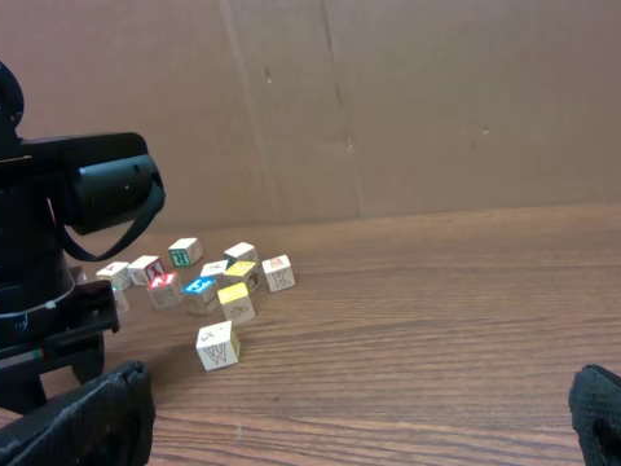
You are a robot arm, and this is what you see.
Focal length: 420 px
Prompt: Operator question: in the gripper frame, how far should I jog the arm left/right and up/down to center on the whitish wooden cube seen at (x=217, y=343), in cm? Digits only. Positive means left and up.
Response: (14.1, -17.9)

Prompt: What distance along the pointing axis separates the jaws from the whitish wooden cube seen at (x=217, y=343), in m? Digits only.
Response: 0.230

